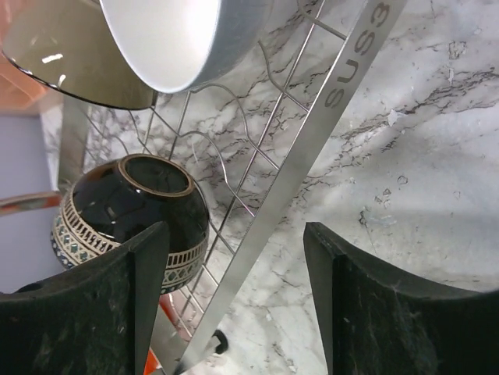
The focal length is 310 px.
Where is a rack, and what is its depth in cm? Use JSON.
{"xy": [335, 94], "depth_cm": 13.2}
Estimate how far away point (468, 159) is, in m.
0.16
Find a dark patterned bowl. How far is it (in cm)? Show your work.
Position in the image: (139, 191)
Edges: (63, 199), (207, 237)
Apparent span = √((207 − 63)² + (237 − 199)²) = 149 px
Physical span ≈ 9.8 cm
Distance = focal length × physical span / apparent span = 310 × 9.8 / 149 = 20.4 cm
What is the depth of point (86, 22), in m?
0.21
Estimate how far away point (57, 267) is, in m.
0.72
